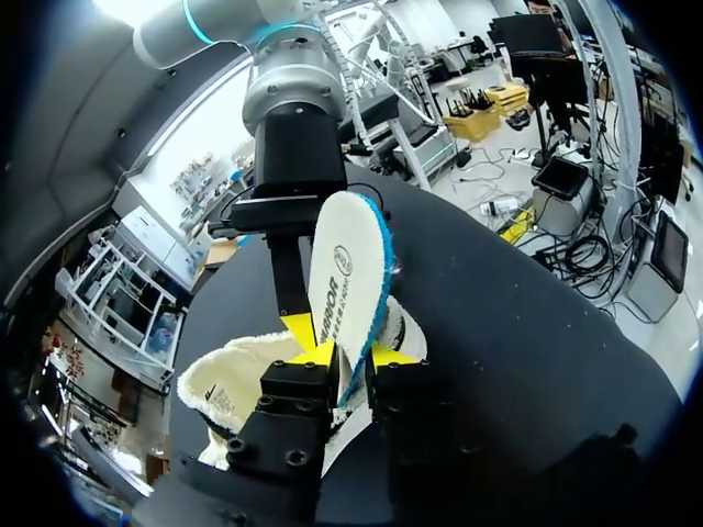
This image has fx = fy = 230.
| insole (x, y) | (346, 276) |
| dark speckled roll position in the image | not found |
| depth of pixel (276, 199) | 14 cm |
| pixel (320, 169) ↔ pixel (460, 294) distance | 15 cm |
